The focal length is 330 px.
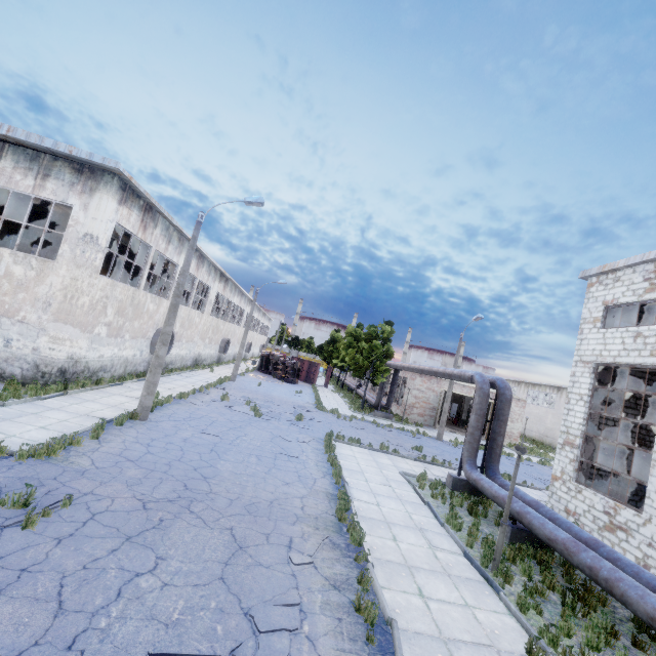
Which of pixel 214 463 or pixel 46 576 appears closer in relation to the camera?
pixel 46 576

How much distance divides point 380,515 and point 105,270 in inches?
1426

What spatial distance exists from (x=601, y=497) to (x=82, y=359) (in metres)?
22.8

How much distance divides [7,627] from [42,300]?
13675 millimetres

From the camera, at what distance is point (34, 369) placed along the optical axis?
1379cm

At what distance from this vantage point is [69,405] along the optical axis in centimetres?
1286

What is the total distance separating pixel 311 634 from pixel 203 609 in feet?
5.75

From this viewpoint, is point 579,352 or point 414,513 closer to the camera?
point 414,513

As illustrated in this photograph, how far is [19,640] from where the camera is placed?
160 inches

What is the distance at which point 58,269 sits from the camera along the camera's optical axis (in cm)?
1413

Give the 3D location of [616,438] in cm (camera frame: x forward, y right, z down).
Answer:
(1493, 1313, 502)

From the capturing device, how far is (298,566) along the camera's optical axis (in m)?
6.79

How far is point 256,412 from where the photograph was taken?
731 inches

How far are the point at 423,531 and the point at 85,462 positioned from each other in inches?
380

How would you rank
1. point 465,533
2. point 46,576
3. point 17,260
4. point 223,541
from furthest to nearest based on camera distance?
point 17,260 > point 465,533 > point 223,541 > point 46,576

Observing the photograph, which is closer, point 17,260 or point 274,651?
point 274,651

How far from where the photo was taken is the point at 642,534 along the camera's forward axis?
10.8 meters

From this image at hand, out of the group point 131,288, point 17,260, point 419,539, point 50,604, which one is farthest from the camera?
point 131,288

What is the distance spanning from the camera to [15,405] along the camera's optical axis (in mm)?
11500

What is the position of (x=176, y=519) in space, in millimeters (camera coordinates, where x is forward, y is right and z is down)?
(7328, -3378, 4271)

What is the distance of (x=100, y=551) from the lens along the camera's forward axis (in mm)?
5820

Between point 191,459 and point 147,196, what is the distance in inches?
523

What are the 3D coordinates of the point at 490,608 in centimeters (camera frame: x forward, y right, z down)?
(700, 347, 598)
